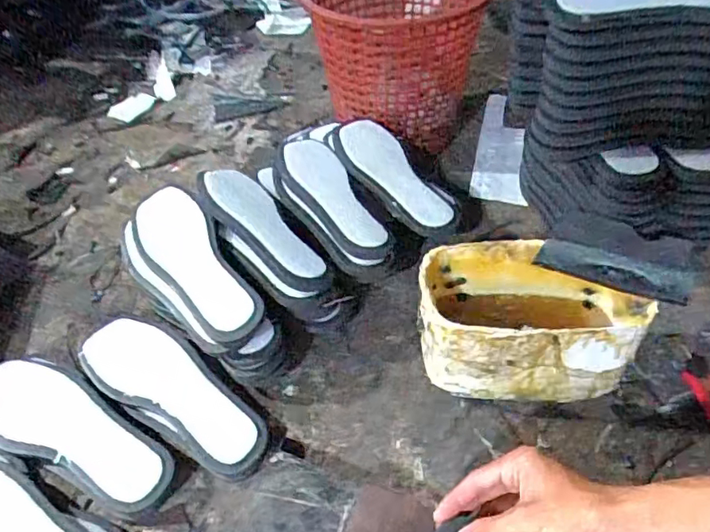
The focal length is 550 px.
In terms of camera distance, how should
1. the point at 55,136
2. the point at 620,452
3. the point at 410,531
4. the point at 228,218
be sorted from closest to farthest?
the point at 410,531 < the point at 620,452 < the point at 228,218 < the point at 55,136

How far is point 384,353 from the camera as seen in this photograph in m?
0.619

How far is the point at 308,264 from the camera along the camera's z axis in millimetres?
575

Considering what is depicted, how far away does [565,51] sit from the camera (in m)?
0.524

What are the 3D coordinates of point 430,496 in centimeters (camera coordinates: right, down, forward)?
(7.0, 21.2, 50.3)

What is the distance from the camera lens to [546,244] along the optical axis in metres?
0.520

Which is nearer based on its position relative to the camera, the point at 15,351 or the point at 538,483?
the point at 538,483

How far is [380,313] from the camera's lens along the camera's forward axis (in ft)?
2.124

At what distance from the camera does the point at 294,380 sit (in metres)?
0.593

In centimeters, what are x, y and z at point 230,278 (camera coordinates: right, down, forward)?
(-12.8, 1.3, 56.6)

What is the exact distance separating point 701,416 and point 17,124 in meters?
1.151

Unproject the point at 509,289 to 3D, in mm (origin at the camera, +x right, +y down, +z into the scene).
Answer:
(167, 25, 591)

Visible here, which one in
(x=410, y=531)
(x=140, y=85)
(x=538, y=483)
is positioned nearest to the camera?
(x=538, y=483)

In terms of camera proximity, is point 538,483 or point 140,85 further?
point 140,85

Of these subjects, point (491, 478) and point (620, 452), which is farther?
point (620, 452)

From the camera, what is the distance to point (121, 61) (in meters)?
1.142

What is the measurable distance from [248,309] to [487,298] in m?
0.255

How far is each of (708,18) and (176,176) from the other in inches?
28.21

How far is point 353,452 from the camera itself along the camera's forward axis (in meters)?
0.543

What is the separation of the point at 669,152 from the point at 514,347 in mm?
289

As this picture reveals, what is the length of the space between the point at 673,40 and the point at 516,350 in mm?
326

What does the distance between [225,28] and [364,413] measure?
104.2 centimetres

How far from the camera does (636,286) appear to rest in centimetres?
48.4
